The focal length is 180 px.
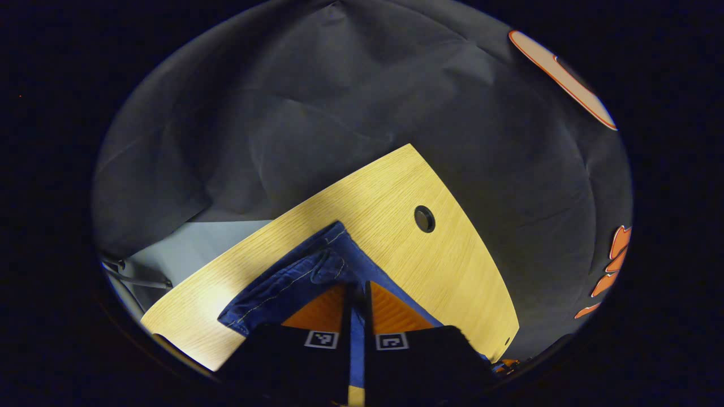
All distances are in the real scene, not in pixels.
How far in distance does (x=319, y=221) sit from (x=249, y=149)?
45.9 centimetres

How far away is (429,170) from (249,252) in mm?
420

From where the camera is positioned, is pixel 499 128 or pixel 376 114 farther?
pixel 376 114

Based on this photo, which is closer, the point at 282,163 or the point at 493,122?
the point at 493,122

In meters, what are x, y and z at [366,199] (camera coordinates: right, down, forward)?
(0.009, -0.013, 0.287)

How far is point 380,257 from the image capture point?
25.3 centimetres

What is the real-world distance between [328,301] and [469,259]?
39.1 centimetres

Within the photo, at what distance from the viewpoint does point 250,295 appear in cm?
14.2

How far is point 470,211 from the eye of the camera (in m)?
0.40

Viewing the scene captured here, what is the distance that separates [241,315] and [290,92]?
0.51 metres

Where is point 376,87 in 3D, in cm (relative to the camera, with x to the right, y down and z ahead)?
(3.4, -29.2, 31.0)

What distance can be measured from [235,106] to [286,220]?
40.1 centimetres

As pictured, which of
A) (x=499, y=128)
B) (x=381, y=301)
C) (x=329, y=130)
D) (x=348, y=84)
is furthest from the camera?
(x=329, y=130)

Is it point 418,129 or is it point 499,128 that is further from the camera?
point 418,129

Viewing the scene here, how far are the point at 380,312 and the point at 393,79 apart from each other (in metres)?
0.41

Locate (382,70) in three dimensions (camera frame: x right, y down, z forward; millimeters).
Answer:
(43, -314, 267)

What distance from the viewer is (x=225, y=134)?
37.7cm

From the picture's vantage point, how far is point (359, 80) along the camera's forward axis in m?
0.30

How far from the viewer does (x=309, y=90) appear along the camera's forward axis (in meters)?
0.34

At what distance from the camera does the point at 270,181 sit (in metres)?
0.60

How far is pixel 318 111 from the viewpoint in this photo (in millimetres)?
393

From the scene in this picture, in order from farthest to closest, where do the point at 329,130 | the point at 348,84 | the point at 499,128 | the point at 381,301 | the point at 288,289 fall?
the point at 329,130 → the point at 348,84 → the point at 499,128 → the point at 288,289 → the point at 381,301

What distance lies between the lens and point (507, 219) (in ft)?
1.06
